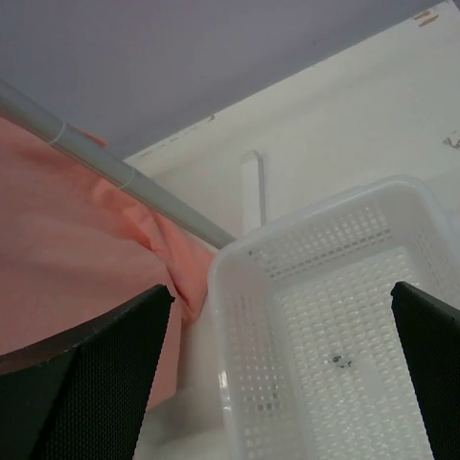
the t-shirt located at (57, 225) offset left or right of the fingertips	Left by 264mm.
forward distance from the jaw tips along the approach axis to the t-shirt located at (57, 225)	207mm.
